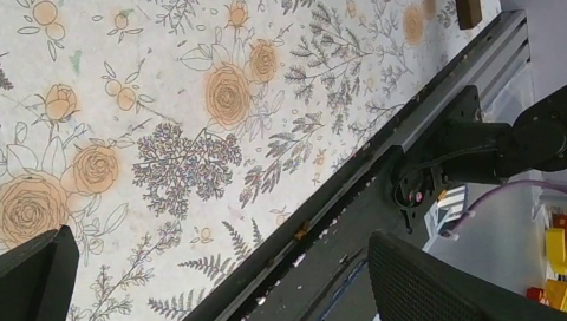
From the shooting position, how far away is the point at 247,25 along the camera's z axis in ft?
1.128

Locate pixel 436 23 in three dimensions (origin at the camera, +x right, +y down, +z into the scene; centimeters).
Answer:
(15.8, -14.4, 55.5)

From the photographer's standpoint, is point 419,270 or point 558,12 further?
point 558,12

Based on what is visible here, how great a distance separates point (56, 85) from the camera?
9.60 inches

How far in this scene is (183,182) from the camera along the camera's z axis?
30.9 centimetres

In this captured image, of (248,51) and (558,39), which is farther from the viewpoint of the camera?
(558,39)

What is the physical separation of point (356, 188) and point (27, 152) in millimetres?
294

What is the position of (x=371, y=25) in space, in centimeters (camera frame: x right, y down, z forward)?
(7.6, -11.9, 46.0)

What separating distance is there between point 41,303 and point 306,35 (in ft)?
1.033

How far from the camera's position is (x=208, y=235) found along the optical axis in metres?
0.327

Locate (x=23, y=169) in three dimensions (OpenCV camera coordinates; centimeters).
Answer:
(-12.6, 0.4, 23.3)

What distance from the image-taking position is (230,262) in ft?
1.128

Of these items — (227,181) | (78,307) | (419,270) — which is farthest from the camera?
(227,181)

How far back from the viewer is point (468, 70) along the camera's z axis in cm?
61.9

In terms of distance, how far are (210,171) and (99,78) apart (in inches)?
3.77

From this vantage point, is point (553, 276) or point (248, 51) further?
point (553, 276)

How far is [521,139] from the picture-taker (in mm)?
479

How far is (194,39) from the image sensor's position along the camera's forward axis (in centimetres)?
31.0

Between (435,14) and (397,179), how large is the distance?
0.613 ft

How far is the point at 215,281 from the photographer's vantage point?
1.097ft

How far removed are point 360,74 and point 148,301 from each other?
0.267 meters

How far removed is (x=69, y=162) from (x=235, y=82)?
0.422 ft

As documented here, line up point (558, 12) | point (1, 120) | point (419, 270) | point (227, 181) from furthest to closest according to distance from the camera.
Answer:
point (558, 12)
point (227, 181)
point (1, 120)
point (419, 270)
